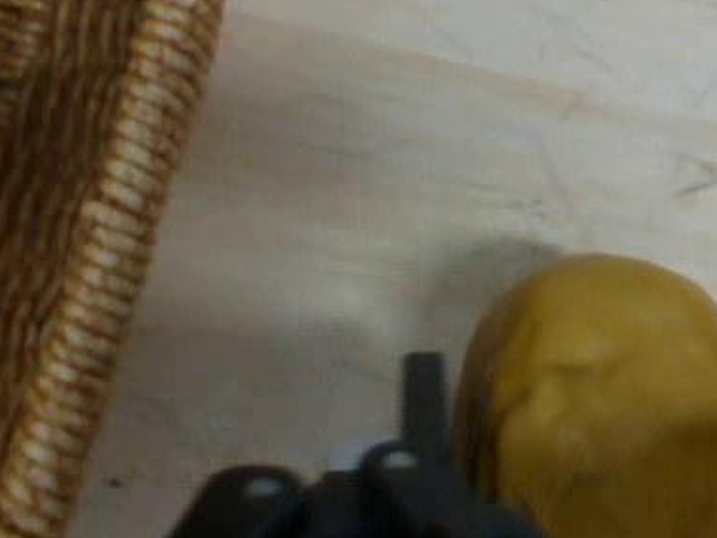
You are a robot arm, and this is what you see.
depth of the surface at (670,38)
24.1 centimeters
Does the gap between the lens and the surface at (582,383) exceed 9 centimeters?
Yes
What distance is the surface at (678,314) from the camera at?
18.9 centimeters
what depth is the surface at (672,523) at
17.3 centimeters
